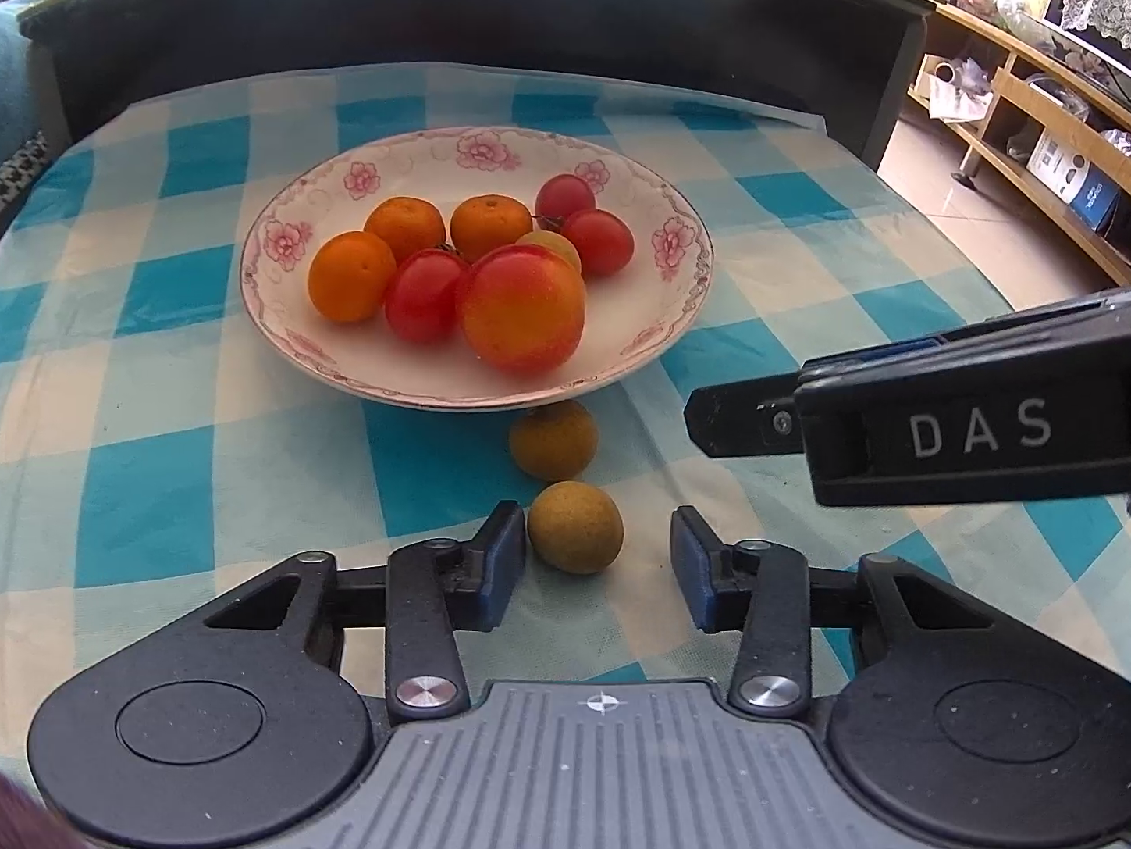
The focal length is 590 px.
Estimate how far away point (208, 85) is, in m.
0.260
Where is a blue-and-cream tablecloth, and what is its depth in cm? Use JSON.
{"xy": [175, 450], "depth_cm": 16.2}
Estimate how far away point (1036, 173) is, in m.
0.978
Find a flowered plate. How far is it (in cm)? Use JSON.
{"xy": [666, 325], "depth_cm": 19.5}
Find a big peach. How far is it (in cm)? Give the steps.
Location: (524, 309)
Endpoints: (521, 245), (521, 375)
Apparent size = 375 - 245 = 130 px
True size: about 4.1 cm
Distance = focal length * true size / apparent size = 590 * 4.1 / 130 = 18.6 cm
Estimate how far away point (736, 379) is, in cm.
22.3
